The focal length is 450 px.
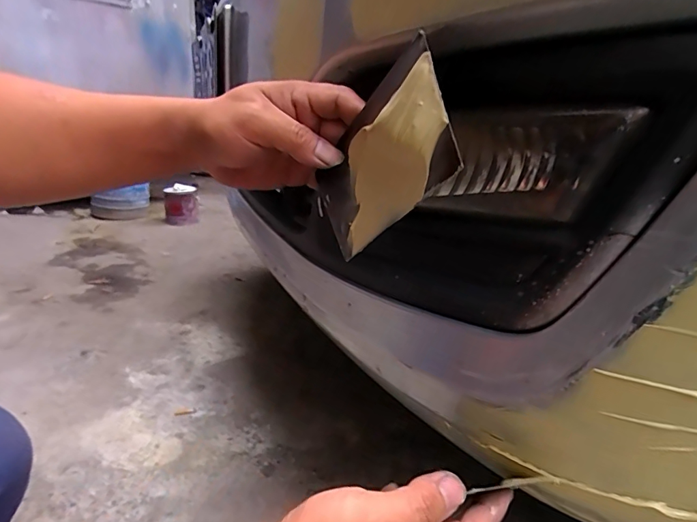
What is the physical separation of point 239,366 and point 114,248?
1066mm

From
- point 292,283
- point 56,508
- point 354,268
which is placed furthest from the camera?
point 56,508

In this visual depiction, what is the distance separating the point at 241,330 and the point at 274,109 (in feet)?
3.262

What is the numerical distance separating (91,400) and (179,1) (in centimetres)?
211.1

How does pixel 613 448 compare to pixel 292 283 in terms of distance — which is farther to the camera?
pixel 292 283

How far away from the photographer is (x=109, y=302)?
133.7 centimetres

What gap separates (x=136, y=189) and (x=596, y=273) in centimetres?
235.7

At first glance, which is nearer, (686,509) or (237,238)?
(686,509)

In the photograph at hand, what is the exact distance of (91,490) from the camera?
677 mm

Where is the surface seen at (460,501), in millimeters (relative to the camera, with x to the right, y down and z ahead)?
(62, 133, 251)

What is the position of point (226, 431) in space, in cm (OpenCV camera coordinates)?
(-22.4, 31.2, 82.9)

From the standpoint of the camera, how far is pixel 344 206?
0.322m

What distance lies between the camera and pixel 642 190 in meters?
0.208

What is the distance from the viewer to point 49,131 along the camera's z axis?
12.21 inches

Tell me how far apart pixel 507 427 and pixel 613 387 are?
7.1 cm

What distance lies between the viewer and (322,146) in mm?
306

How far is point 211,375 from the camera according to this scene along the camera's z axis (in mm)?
990

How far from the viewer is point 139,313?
4.249 ft

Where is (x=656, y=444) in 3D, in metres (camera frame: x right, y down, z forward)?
(0.155, 0.093, 0.229)

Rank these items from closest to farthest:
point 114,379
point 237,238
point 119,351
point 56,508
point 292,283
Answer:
point 292,283 < point 56,508 < point 114,379 < point 119,351 < point 237,238

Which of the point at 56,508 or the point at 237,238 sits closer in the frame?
the point at 56,508

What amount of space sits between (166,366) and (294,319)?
0.362 meters

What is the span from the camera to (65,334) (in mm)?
1143
